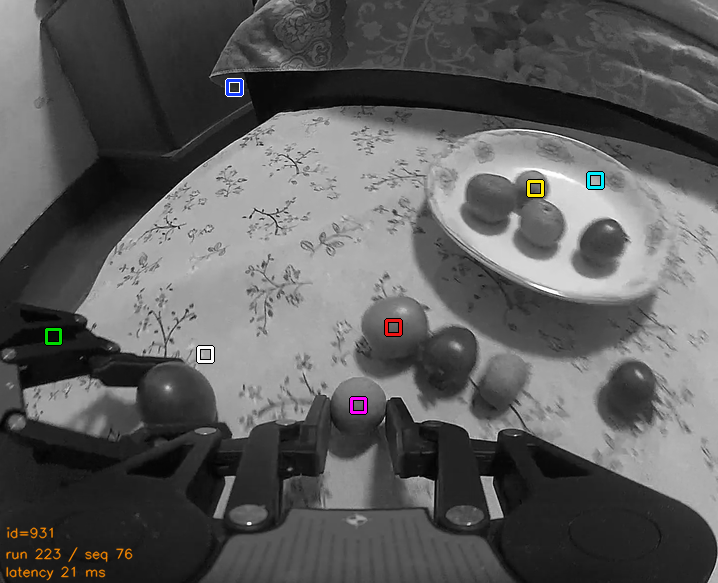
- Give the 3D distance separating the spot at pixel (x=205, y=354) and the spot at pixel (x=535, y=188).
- 10in
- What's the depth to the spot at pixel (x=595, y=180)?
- 10in
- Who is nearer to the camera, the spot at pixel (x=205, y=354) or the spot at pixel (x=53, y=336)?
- the spot at pixel (x=53, y=336)
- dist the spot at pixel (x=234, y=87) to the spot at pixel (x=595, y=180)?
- 18in
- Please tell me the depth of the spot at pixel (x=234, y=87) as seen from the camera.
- 17in
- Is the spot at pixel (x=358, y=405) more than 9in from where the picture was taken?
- no
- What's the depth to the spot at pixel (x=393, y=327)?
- 7in
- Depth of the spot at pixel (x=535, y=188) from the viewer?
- 9in
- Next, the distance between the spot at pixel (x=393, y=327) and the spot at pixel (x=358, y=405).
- 2in
